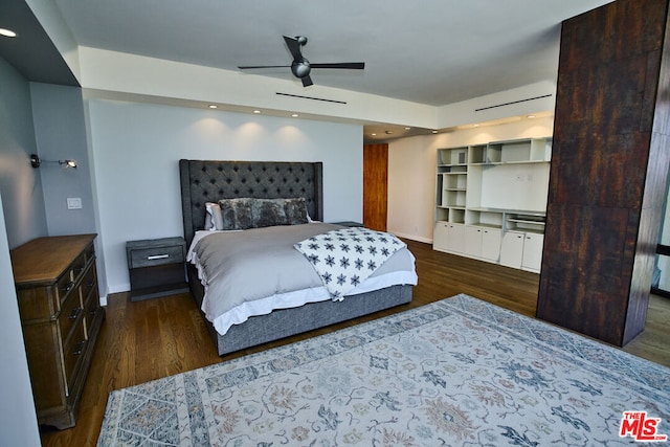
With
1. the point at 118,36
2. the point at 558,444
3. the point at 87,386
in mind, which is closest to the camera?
the point at 558,444

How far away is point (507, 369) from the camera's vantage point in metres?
2.17

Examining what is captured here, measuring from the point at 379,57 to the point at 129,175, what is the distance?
3055mm

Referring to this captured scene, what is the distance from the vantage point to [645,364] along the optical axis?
221 centimetres

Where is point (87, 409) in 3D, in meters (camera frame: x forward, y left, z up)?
(1.83, 1.41, -1.06)

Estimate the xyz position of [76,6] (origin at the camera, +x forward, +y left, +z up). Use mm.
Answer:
(2320, 1867, 1568)

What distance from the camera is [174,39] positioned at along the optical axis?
2.87 m

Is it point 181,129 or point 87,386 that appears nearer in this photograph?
point 87,386

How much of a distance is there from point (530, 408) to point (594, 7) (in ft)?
9.42

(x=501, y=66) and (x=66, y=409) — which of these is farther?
(x=501, y=66)

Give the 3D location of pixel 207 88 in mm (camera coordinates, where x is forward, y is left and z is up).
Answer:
(3576, 1418, 1506)

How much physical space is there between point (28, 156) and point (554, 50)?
15.8ft

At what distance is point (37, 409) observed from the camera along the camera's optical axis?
165 centimetres

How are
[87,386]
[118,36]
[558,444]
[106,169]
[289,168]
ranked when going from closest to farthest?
[558,444] → [87,386] → [118,36] → [106,169] → [289,168]

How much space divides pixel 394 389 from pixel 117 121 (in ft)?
12.6

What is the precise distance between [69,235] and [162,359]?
159 cm

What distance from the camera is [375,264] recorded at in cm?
288

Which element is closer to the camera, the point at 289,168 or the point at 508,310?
the point at 508,310

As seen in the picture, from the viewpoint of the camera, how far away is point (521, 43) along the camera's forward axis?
119 inches

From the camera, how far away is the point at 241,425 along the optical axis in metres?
1.70

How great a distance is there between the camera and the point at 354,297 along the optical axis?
9.47ft

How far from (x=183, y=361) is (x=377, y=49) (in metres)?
3.20

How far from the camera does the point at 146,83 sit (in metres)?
3.27
